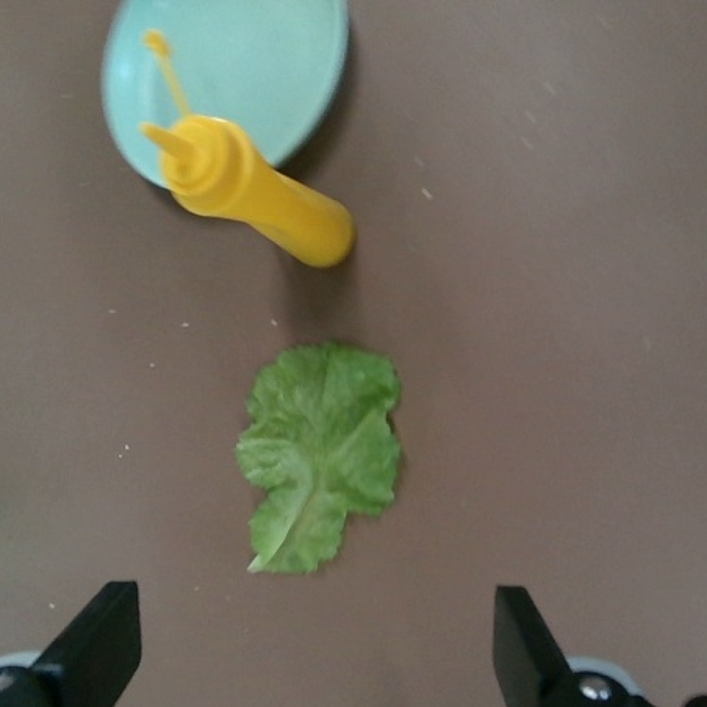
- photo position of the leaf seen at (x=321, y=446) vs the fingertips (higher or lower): higher
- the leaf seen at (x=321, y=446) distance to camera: 40 centimeters
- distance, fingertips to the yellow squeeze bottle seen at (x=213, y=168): 20 centimeters
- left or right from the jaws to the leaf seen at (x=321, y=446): left
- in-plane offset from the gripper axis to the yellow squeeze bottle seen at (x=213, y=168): left by 5 centimeters, then up by 14 centimeters
